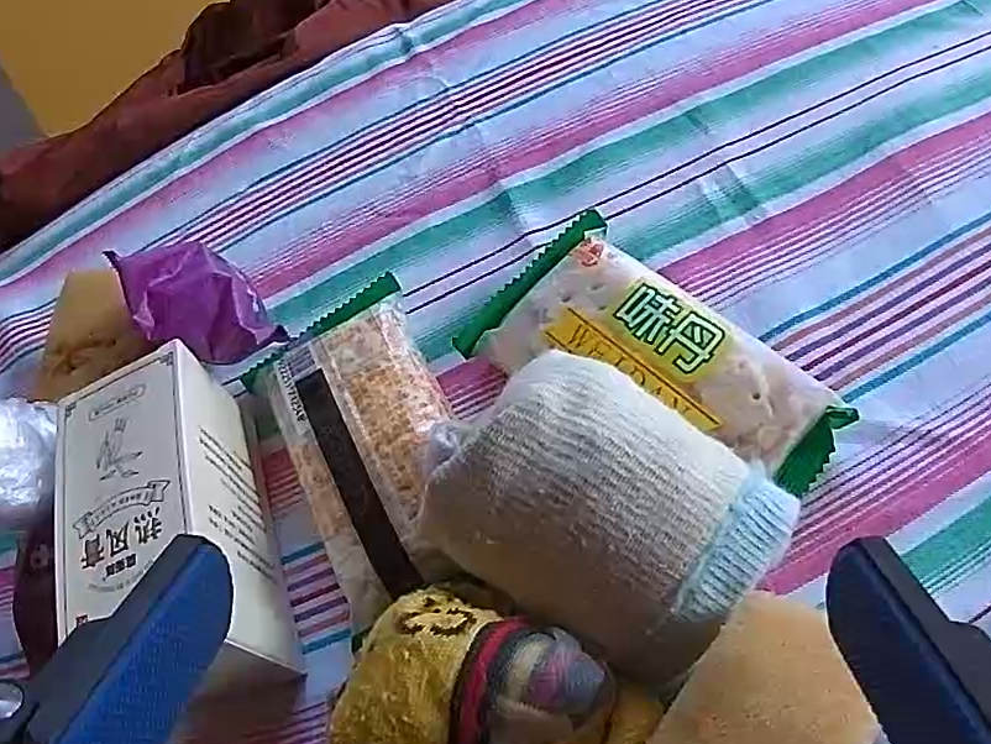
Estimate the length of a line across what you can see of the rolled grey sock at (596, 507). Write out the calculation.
True size ≈ 5.3 cm
Opposite edges: (525, 612), (665, 408)
Apparent size = sqrt((665 - 525)^2 + (612 - 408)^2) = 247 px
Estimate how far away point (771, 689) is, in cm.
11.5
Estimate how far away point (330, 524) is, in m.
0.202
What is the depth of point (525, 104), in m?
0.313
